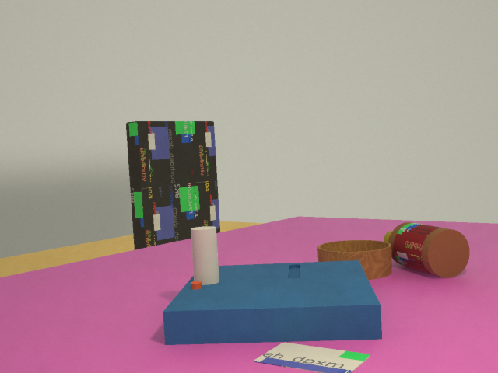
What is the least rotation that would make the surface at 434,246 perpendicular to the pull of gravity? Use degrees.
89
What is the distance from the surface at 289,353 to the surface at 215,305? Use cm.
9
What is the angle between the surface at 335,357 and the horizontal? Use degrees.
0
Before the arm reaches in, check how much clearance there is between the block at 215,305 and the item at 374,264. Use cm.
3
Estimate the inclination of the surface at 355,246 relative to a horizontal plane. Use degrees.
90
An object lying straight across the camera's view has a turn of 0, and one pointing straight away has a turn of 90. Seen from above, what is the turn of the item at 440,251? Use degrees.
72
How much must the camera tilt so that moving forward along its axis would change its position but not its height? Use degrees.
3
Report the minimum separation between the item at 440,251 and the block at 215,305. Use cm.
9
